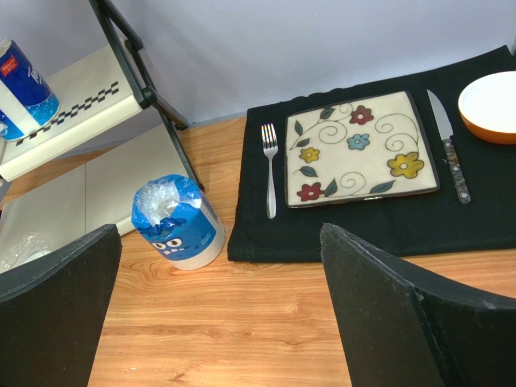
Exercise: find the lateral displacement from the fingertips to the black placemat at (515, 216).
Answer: right 355 mm
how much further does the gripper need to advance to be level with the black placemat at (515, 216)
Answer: 159 mm
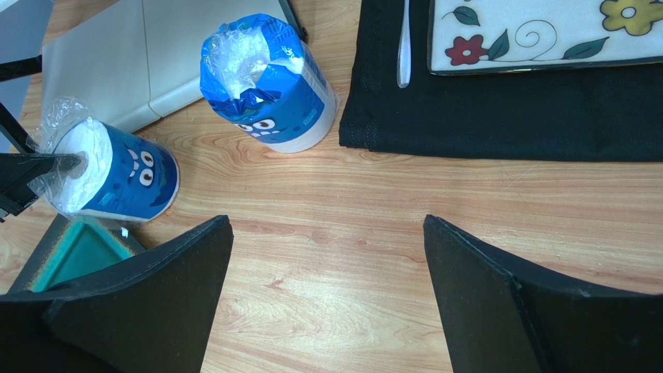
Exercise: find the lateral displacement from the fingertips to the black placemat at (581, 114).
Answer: right 230 mm
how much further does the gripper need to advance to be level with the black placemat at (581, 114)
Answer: 159 mm
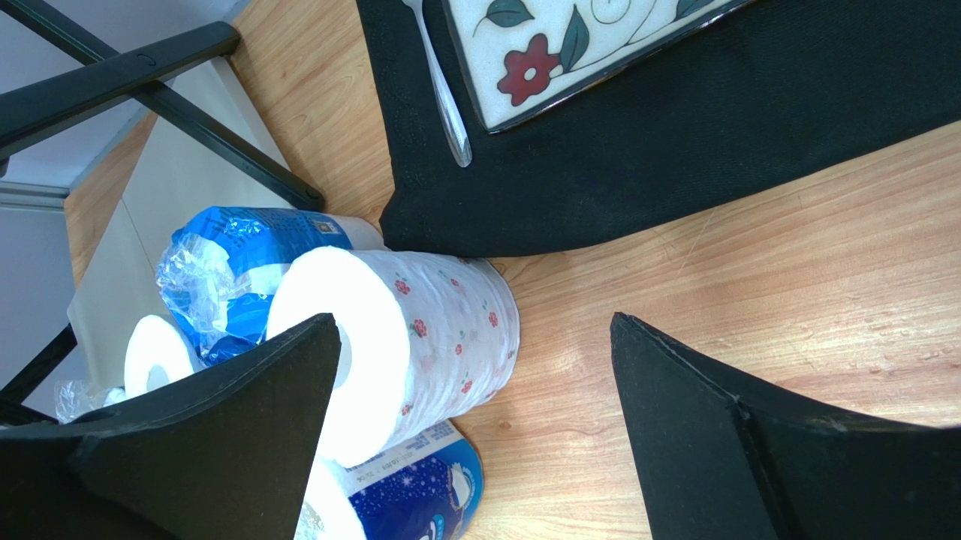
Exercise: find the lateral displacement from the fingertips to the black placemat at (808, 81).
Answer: right 153 mm
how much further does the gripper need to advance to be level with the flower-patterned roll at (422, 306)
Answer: 57 mm
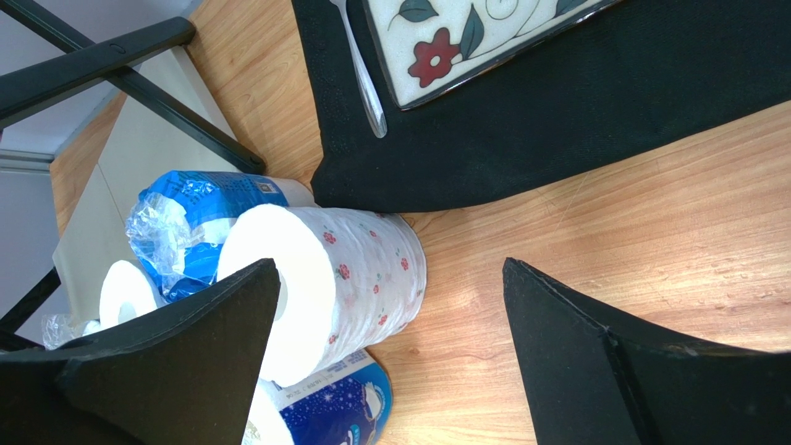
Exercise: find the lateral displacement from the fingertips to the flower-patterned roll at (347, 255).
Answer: left 25 mm
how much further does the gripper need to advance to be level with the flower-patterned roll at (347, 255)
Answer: 55 mm
